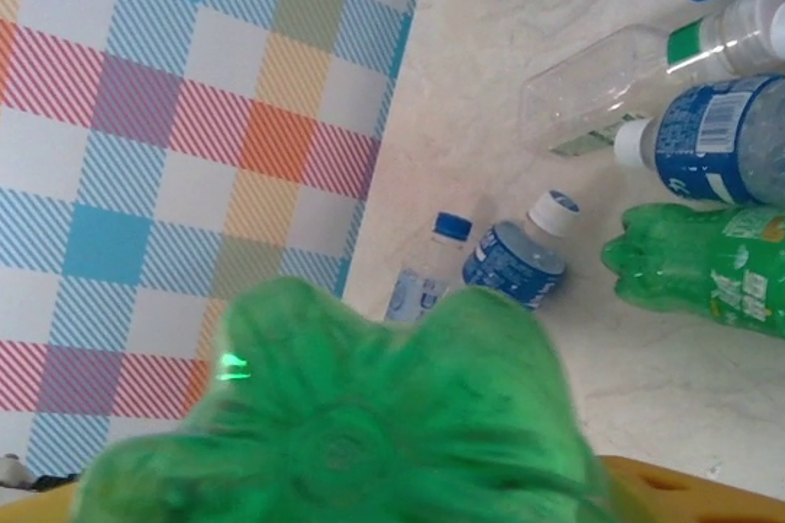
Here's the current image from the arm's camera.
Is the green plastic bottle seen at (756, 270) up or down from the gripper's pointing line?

down

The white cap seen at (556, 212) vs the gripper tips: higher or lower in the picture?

higher

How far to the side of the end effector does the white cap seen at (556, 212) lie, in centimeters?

right: 12.6 centimeters

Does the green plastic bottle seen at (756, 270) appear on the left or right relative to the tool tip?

right

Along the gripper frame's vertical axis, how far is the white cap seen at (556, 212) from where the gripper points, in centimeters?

down: 6.0 centimeters

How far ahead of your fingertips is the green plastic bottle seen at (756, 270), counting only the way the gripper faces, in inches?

6.3 inches

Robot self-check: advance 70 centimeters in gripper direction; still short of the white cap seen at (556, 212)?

no

